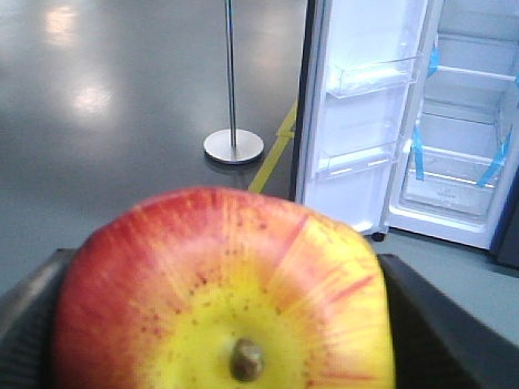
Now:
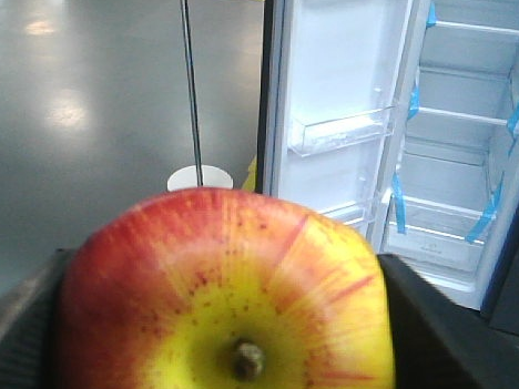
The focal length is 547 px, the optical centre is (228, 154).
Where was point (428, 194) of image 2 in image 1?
[444, 148]
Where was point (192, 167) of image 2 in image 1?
[226, 130]
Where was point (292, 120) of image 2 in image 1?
[331, 67]
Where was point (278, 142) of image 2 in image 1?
[318, 89]
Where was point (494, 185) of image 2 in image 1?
[503, 137]
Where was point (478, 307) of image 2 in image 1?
[487, 246]
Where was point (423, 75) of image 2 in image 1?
[441, 41]
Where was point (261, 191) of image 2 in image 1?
[299, 136]
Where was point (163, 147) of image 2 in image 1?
[197, 115]
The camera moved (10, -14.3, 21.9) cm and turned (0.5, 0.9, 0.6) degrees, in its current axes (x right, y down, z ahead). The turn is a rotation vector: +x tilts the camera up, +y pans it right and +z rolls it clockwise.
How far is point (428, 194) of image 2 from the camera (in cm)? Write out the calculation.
Same point in image 1: (444, 148)
Lens distortion: small
With the camera's turn undone = (444, 148) rotated by (-0.5, -0.9, -0.6) degrees = (434, 151)
Shift in y = 151 - 194 = -43 px
Pixels from centre = 151 - 154 = -3 px
Depth = (focal length * move down - pixels from centre * move ahead) / shift = (547 * (-14.3) - (-3) * 21.9) / (-43) = (-7822.1 - (-65.7)) / (-43) = -7756.4 / (-43) = 180.4 cm
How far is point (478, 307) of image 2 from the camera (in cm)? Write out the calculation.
Same point in image 1: (487, 246)
Lens distortion: small
With the camera's turn undone = (487, 246) rotated by (-0.5, -0.9, -0.6) degrees = (478, 248)
Shift in y = 248 - 307 = -59 px
Pixels from centre = 248 - 154 = 94 px
Depth = (focal length * move down - pixels from centre * move ahead) / shift = (547 * (-14.3) - 94 * 21.9) / (-59) = (-7822.1 - 2058.6) / (-59) = -9880.7 / (-59) = 167.5 cm
